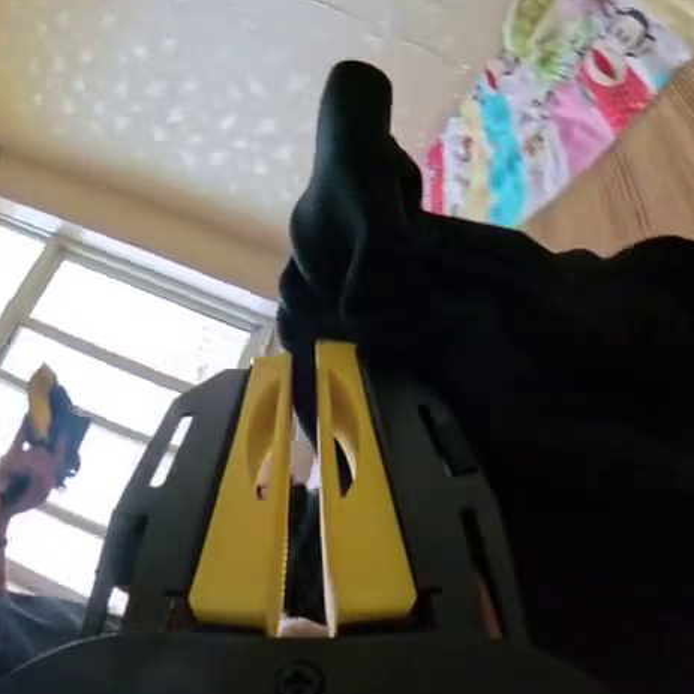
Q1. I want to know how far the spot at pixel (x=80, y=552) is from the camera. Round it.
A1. 139cm

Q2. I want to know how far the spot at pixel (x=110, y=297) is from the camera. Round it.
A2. 181cm

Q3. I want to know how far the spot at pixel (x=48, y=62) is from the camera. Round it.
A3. 114cm

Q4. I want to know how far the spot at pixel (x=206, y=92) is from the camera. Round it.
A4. 123cm

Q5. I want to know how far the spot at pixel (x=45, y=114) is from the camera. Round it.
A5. 138cm

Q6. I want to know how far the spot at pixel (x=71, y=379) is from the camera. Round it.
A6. 161cm

